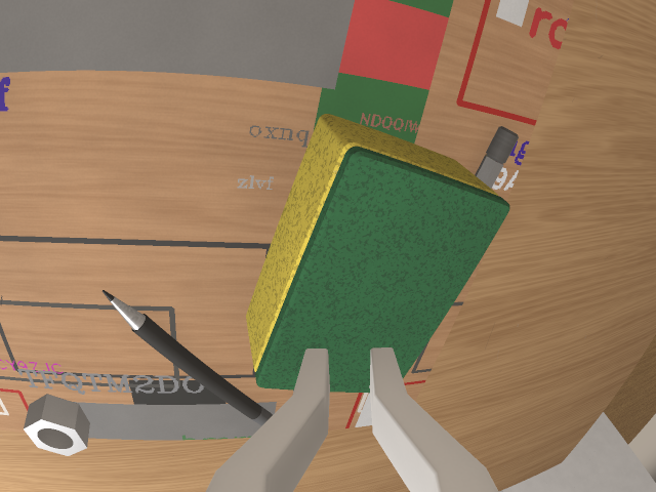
The distance separating the nut at pixel (59, 419) and the sponge at pixel (366, 254) is roughly 17.7 cm.
Judging by eye, the spot at pixel (166, 200) is 14.3 cm from the camera.
Measured from the camera, the farther of the sponge at pixel (366, 254) and the nut at pixel (59, 419) is the nut.
Measured from the camera, the spot at pixel (175, 329) is 17.5 cm away.
The estimated depth of the pen at pixel (189, 362) from the camera is 17.7 cm.
The spot at pixel (571, 215) has a depth from the camera of 20.0 cm.
